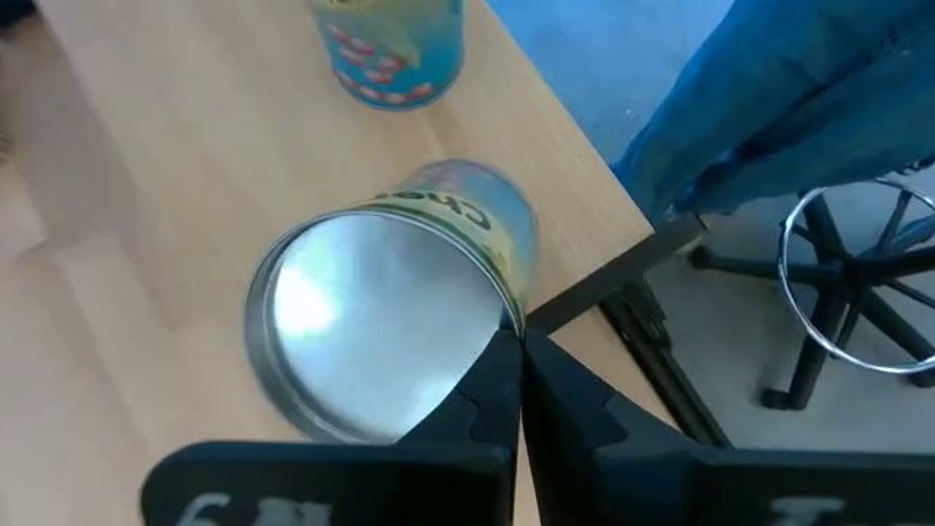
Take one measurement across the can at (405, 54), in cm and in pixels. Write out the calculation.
True size ≈ 6.0 cm
Opposite edges: (329, 54), (462, 54)
Size in pixels = 462 - 329 = 133 px
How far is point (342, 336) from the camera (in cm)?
12.1
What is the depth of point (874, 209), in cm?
116.1
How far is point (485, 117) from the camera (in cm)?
23.5
